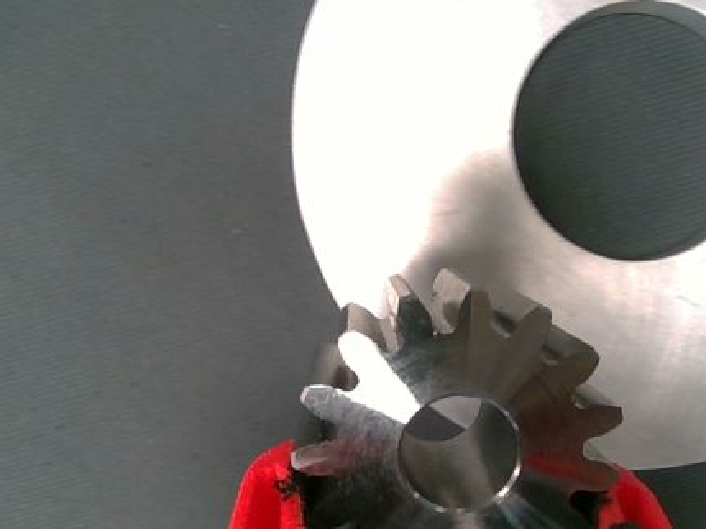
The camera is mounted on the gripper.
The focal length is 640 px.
What distance separates the pin located at (458, 447) from the camera? Report lengths in meters. Number only.
Answer:
0.086
Could you estimate how far the spot at (286, 501) is from the camera? Report lengths in meters. Number only.
Answer:
0.080
please estimate depth for the spot at (135, 61)
Report lengths in meters. Number only.
Answer:
0.136
What's the camera's distance to the spot at (307, 442)? Report lengths in meters. Number only.
Answer:
0.083
Checking: how far is the spot at (472, 160) from my camera right now? Report lengths in meters. Number only.
Answer:
0.130
